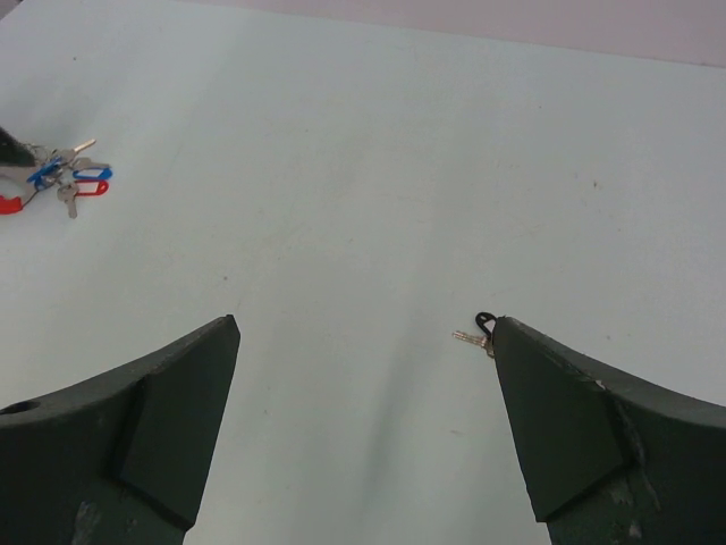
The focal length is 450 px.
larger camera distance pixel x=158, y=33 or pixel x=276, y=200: pixel x=158, y=33
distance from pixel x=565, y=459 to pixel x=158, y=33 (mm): 784
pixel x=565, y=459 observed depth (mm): 96
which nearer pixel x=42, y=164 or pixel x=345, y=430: pixel x=345, y=430
